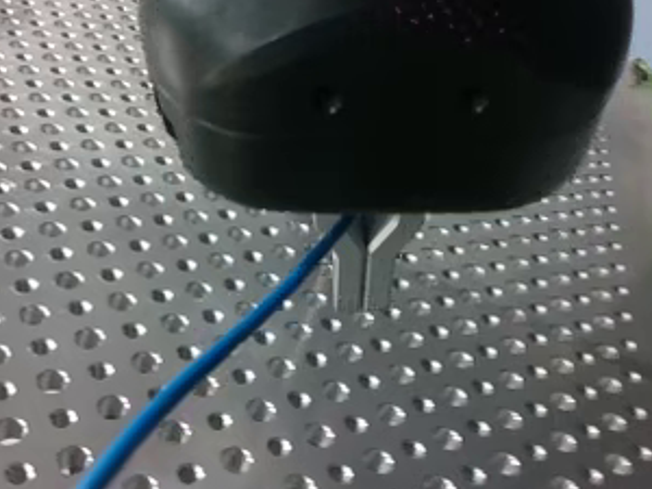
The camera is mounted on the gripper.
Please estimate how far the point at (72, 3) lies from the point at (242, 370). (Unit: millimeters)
Approx. 301 mm
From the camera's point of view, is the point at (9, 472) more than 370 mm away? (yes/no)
No
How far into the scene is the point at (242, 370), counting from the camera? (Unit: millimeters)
Approx. 220 mm
